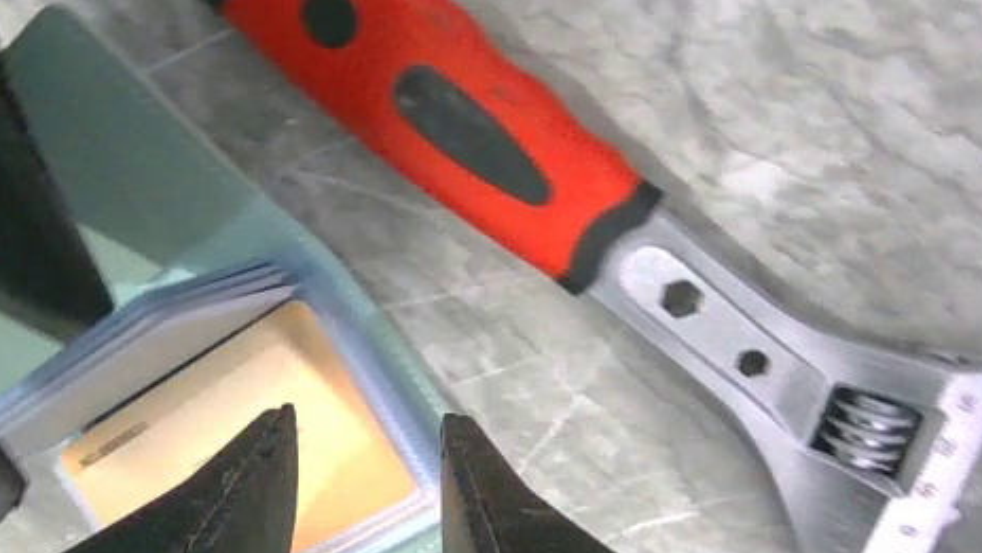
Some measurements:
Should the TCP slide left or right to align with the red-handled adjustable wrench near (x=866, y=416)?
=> right
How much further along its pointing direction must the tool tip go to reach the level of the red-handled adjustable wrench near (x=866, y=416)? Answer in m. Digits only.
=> 0.026
